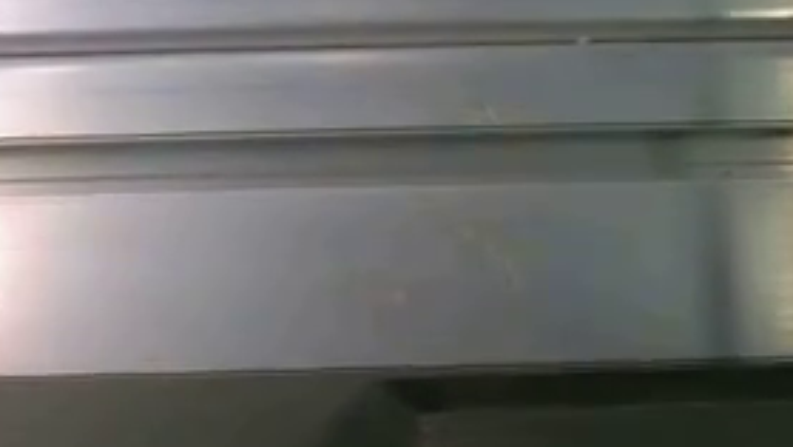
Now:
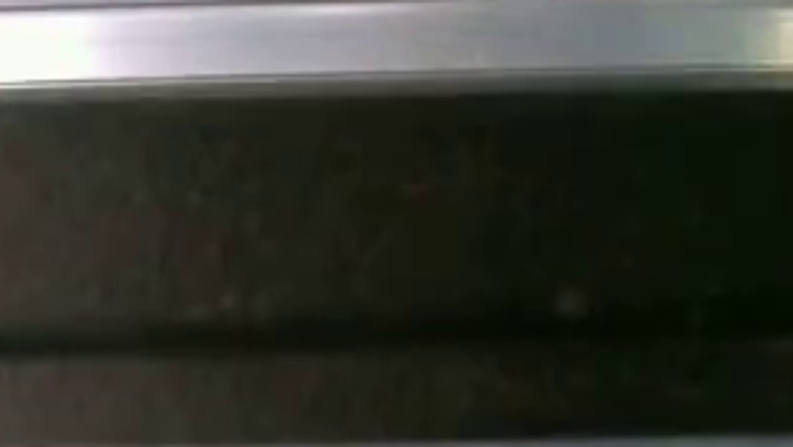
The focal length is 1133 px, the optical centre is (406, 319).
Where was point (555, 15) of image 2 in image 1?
[548, 52]
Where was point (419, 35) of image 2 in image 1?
[403, 73]
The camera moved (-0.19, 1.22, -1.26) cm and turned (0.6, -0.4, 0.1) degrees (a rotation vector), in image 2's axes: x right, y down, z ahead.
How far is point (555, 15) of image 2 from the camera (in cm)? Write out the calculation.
Match in image 1: (548, 52)
Lens distortion: small
With the camera's turn undone = (548, 52) rotated by (-0.6, 0.4, -0.1) degrees = (555, 64)
Parallax in y = 64 - 15 = 49 px
Pixels from centre = 64 - 319 = -255 px
Depth = (focal length × move down - pixels from centre × move ahead) / parallax = (1133 × 1.22 - (-255) × (-1.26)) / 49 = (1382.26 - 321.3) / 49 = 1060.96 / 49 = 21.7 cm
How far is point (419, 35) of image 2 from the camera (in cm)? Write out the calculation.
Match in image 1: (403, 73)
Lens distortion: small
With the camera's turn undone = (403, 73) rotated by (-0.6, 0.4, -0.1) degrees = (410, 85)
Parallax in y = 85 - 35 = 50 px
Pixels from centre = 85 - 319 = -234 px
Depth = (focal length × move down - pixels from centre × move ahead) / parallax = (1133 × 1.22 - (-234) × (-1.26)) / 50 = (1382.26 - 294.84) / 50 = 1087.42 / 50 = 21.7 cm
